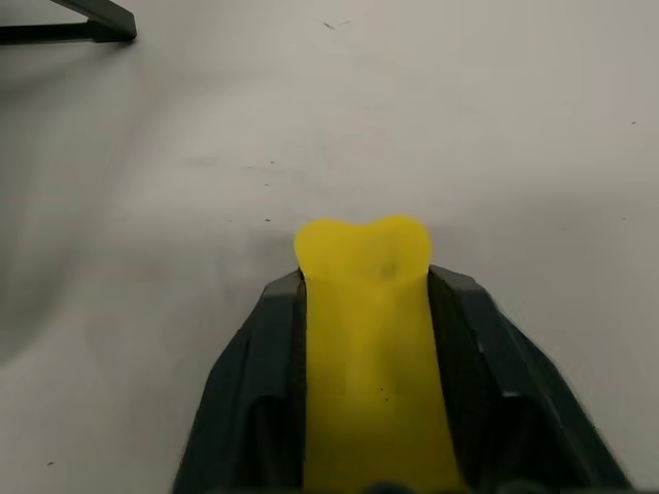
Tell me the distance from the camera to the point at x=230, y=151. Tell me briefly. 13 centimetres.
Looking at this photo, what's the depth of the point at x=392, y=175? Tell me briefly. Looks like 12 centimetres.
Can you tell me which is farther away, the point at x=372, y=291 or the point at x=505, y=474? Tell me briefly. The point at x=372, y=291, I'd say.
ok so the point at x=360, y=178 and the point at x=435, y=368, which one is further away from the camera in this shot
Answer in a sentence. The point at x=360, y=178 is farther.
